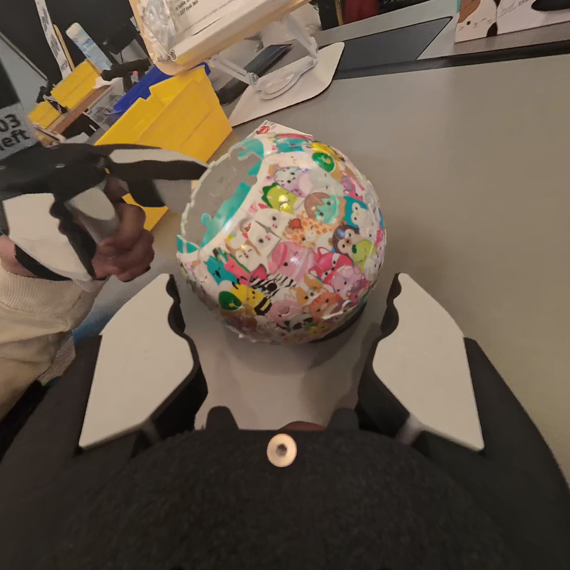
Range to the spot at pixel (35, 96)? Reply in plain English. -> The camera is separated from the spot at pixel (35, 96) by 3.272 m.
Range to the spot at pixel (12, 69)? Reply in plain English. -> The camera is separated from the spot at pixel (12, 69) by 3.065 m.
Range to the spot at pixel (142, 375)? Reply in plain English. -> The camera is separated from the spot at pixel (142, 375) by 0.068 m.
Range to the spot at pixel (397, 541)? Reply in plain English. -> The camera is separated from the spot at pixel (397, 541) by 0.038 m.
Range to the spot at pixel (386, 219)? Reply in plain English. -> The camera is separated from the spot at pixel (386, 219) by 0.221 m.
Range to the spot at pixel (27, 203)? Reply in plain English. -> The camera is separated from the spot at pixel (27, 203) by 0.153 m.
